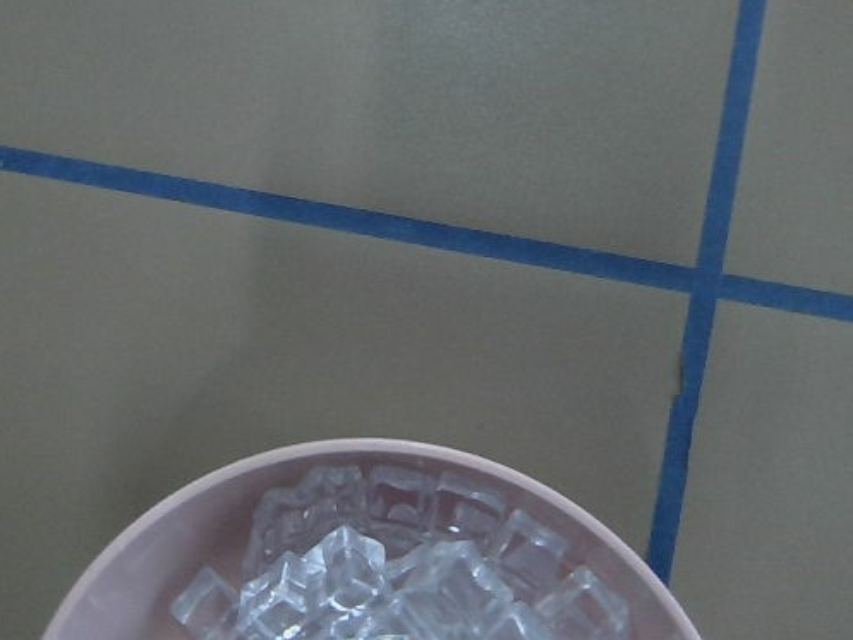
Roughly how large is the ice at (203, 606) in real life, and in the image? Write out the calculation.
Physical span ≈ 2.5 cm
Edge pixels: (185, 588), (233, 636)
Span in pixels = sqrt((233 - 185)^2 + (636 - 588)^2) = 68 px
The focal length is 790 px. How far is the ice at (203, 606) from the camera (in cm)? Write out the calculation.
Depth = focal length * physical span / span in pixels = 790 * 2.5 / 68 = 29.0 cm
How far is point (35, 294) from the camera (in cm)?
32.7
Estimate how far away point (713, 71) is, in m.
0.315
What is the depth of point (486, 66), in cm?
32.1
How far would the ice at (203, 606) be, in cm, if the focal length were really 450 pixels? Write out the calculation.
Depth = focal length * physical span / span in pixels = 450 * 2.5 / 68 = 16.5 cm
